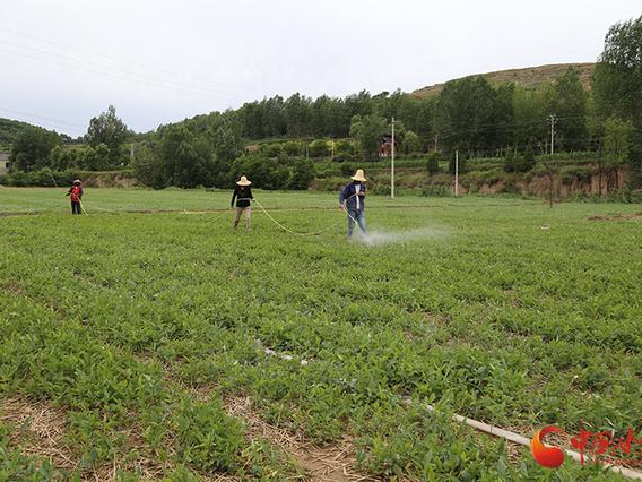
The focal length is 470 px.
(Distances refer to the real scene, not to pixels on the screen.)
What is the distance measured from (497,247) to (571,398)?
923cm

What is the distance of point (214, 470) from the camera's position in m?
3.24

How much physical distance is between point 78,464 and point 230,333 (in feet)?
8.26

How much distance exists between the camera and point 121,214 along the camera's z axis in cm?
2435

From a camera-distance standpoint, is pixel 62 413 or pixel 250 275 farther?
pixel 250 275

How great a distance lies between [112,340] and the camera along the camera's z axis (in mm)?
5481

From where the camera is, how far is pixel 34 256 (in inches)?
415

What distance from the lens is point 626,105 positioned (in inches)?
2309

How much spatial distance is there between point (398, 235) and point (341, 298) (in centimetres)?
919

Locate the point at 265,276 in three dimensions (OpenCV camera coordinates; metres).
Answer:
(-1.06, 0.68, 8.92)

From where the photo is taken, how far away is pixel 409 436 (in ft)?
11.5

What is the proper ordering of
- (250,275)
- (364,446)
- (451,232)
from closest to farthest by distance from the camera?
(364,446) → (250,275) → (451,232)

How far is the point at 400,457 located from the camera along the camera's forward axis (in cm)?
327

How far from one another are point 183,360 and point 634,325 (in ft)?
18.2

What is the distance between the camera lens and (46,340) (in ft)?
17.4

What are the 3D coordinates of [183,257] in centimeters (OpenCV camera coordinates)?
(-314, 38, 1081)

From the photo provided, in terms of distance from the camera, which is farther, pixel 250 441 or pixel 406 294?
pixel 406 294

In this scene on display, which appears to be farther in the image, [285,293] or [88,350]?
[285,293]

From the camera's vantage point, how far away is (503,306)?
6.97 meters

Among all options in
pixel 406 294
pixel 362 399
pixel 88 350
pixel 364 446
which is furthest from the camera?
pixel 406 294

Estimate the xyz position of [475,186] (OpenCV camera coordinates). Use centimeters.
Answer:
(2576, -914, 7727)

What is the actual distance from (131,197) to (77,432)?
1952 inches

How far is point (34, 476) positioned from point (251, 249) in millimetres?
9225
